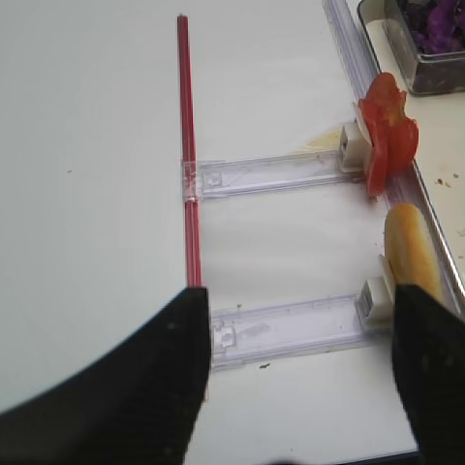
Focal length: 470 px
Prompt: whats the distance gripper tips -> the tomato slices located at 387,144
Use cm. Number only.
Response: 23

